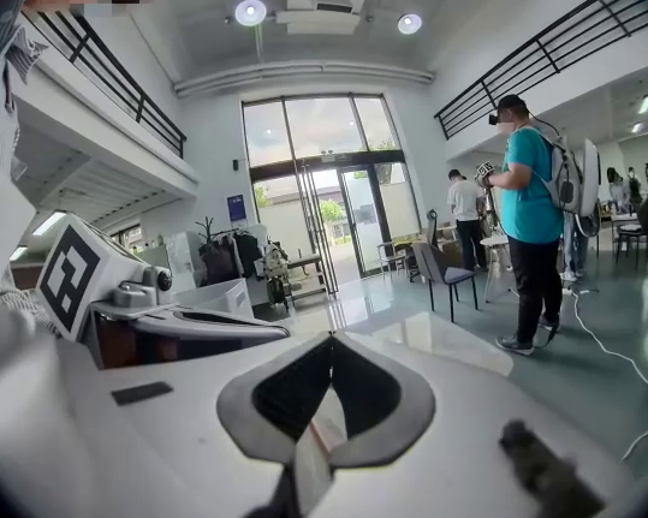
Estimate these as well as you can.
[request] how far away is the spot at pixel [277, 239] from the camera in this shot
[reply] Approximately 3.57 meters.
[request] distance camera the spot at pixel [416, 190]
[reply] About 3.79 meters from the camera.
[request] If I'm looking through this camera, how far away is the spot at pixel [412, 99]?
[reply] Estimated at 3.47 meters.
